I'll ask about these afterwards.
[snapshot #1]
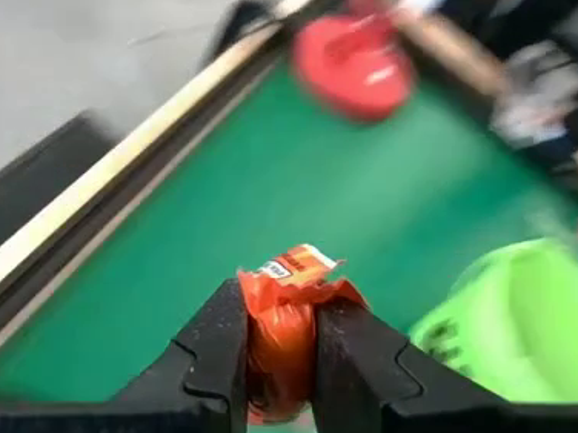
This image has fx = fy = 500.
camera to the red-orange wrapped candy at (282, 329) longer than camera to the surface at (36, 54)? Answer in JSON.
{"result": false}
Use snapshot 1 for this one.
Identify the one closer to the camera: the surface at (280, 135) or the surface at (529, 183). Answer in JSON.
{"result": "surface at (280, 135)"}
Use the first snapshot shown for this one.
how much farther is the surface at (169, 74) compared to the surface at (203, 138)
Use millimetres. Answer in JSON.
{"result_mm": 1152}
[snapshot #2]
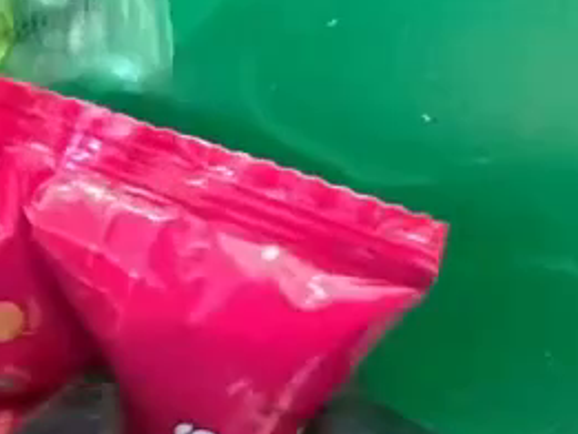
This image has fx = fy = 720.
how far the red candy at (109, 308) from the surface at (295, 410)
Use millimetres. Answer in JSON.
{"result_mm": 23}
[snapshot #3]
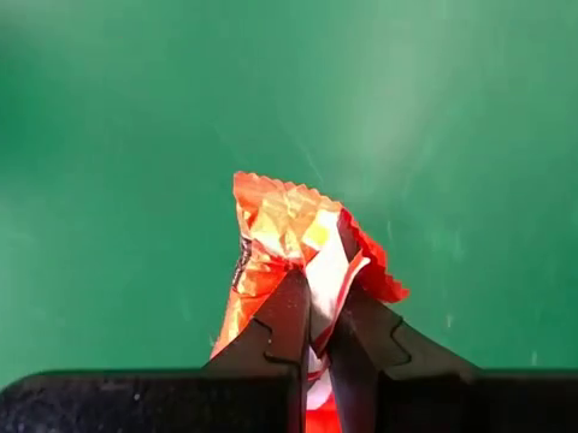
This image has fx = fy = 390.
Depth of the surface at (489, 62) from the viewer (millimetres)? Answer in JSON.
{"result_mm": 180}
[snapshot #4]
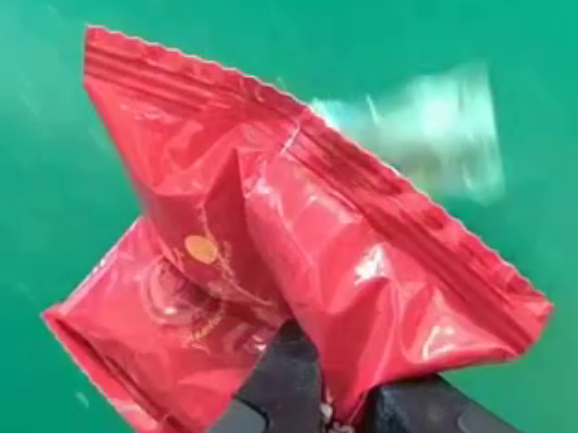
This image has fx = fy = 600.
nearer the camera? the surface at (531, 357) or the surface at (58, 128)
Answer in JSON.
{"result": "surface at (531, 357)"}
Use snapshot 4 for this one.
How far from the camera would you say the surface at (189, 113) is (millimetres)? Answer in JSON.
{"result_mm": 108}
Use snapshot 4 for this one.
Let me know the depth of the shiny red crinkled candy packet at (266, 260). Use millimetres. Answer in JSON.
{"result_mm": 95}
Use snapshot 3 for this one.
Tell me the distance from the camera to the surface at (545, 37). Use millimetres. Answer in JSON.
{"result_mm": 179}
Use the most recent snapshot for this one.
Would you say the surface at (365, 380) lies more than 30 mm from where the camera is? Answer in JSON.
{"result": true}
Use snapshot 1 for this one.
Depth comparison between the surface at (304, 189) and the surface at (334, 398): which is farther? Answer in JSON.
{"result": "surface at (304, 189)"}
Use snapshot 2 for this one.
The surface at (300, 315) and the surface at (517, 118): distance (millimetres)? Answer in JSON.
{"result_mm": 37}
